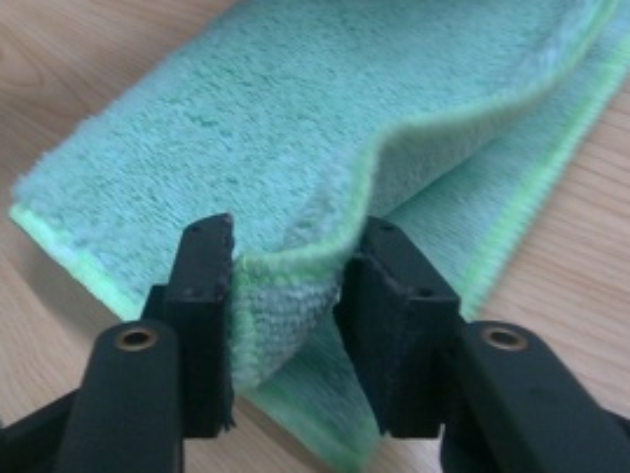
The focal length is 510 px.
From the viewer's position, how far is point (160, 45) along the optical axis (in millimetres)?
211

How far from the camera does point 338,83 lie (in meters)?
0.177

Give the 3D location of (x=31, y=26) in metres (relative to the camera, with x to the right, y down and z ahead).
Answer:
(-0.142, -0.106, 0.235)

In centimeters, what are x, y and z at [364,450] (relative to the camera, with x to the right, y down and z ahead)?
(1.0, 4.5, 11.0)

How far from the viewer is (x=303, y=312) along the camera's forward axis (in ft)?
0.301

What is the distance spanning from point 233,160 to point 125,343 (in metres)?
0.098

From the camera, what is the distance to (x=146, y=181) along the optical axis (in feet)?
0.496

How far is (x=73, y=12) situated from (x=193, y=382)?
23.6cm

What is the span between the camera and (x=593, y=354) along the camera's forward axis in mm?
119

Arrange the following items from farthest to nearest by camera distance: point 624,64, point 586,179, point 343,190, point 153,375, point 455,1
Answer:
point 455,1 → point 624,64 → point 586,179 → point 343,190 → point 153,375

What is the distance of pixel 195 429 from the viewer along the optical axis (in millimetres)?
75

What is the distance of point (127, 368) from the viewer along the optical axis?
2.43 inches

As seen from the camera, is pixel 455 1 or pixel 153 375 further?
pixel 455 1

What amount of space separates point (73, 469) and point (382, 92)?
15.3 cm

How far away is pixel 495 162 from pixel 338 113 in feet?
0.169

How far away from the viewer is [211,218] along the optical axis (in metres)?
0.102

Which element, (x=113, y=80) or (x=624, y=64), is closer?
(x=624, y=64)

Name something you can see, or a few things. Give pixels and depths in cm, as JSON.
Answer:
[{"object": "cloth", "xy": [336, 87], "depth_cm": 17.6}]
